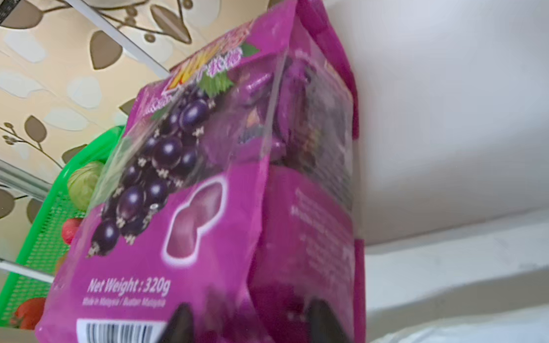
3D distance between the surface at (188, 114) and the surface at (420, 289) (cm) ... 24
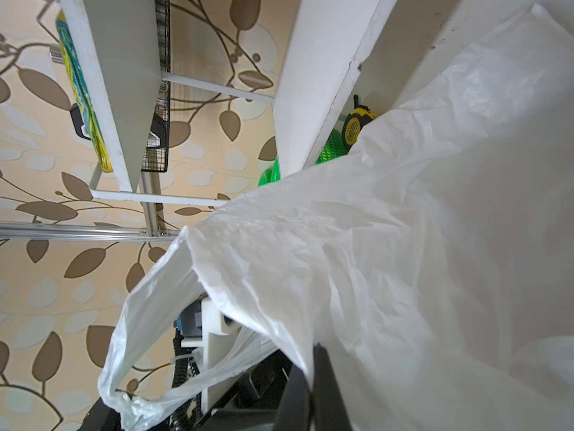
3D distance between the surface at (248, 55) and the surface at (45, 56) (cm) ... 36
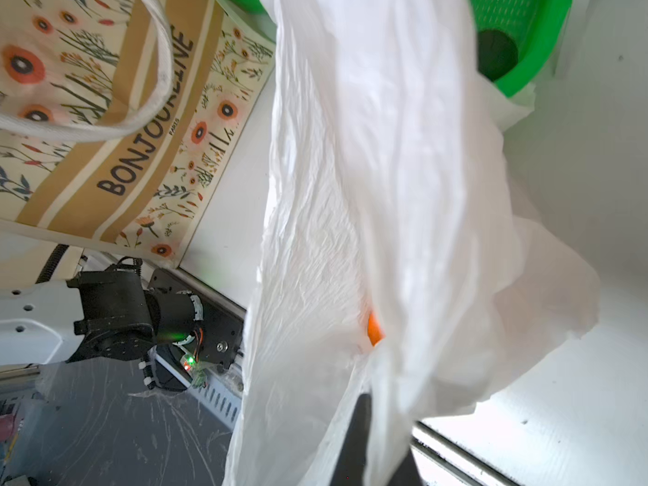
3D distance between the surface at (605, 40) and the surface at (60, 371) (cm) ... 92
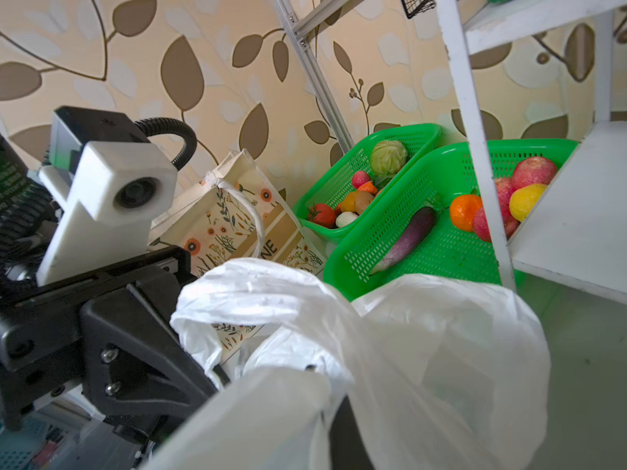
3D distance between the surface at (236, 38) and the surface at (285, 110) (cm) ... 20
